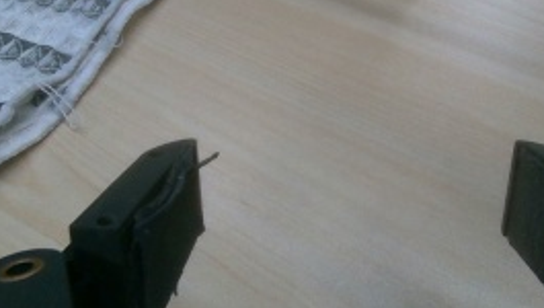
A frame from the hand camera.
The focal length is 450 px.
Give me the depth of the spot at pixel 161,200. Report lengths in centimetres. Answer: 7.9 cm
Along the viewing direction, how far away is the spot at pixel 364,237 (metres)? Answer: 0.142 m
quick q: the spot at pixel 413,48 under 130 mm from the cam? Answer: no
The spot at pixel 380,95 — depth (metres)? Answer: 0.172 m
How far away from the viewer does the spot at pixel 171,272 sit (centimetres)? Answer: 8.2 cm
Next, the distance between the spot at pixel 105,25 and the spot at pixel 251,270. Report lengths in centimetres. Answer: 13.4 cm
